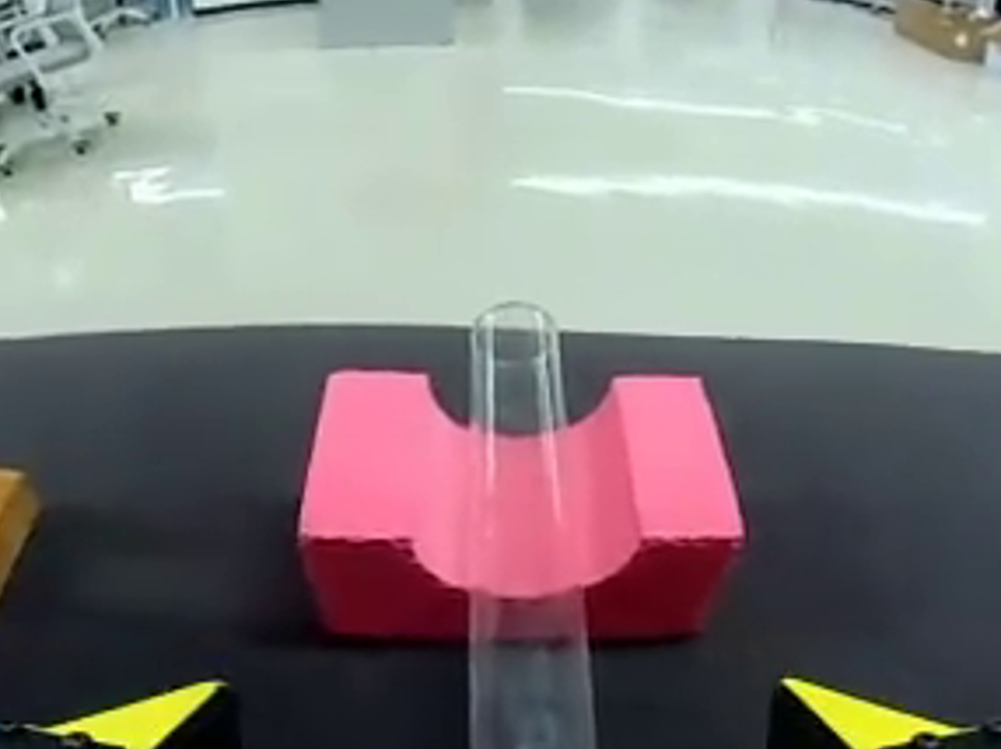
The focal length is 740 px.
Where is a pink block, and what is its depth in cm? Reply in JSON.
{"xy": [397, 547], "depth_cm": 12.6}
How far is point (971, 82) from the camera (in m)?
3.75
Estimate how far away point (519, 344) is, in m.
0.16
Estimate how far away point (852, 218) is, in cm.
217.1
